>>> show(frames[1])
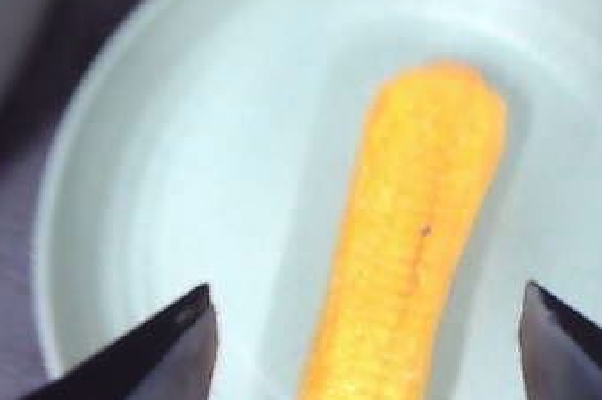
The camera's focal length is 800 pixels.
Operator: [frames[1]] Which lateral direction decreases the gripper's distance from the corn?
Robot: Right.
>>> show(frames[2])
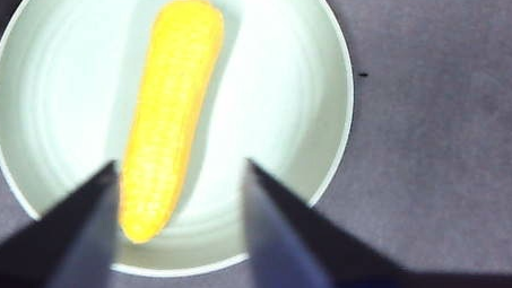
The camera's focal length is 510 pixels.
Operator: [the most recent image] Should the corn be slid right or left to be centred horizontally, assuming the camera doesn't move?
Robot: Right.
